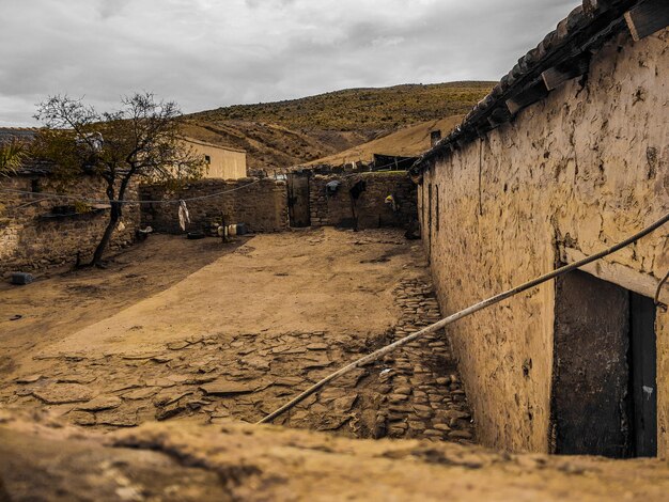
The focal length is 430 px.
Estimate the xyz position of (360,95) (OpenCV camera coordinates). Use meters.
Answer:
(4.00, -23.76, 65.38)

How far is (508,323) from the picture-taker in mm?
3402

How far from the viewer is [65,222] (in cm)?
1438

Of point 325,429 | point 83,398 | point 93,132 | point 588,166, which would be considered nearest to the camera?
point 588,166

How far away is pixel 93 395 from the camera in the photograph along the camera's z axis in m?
5.42

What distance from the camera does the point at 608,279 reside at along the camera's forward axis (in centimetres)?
199

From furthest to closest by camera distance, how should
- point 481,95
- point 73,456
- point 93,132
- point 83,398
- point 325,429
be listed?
point 481,95
point 93,132
point 83,398
point 325,429
point 73,456

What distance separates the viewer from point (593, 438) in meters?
2.50

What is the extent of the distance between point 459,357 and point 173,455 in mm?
5086

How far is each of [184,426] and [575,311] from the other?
7.00 ft

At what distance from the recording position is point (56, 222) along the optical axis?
14.1 metres

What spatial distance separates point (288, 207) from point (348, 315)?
10.4m

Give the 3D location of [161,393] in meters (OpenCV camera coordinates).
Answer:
(-2.18, 1.80, 5.41)

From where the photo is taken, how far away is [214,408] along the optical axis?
5.05 meters

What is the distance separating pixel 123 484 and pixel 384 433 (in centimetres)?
402

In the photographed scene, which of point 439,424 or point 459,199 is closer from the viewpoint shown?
point 439,424

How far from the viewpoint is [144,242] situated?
1727cm

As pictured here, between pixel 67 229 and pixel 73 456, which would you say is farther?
pixel 67 229

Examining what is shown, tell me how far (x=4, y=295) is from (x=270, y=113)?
50.9 m

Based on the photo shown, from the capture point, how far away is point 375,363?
19.9ft

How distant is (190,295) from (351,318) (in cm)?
434

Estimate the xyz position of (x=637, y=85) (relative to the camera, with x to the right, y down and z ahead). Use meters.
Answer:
(1.25, -0.68, 1.76)

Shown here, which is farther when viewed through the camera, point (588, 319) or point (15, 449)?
point (588, 319)
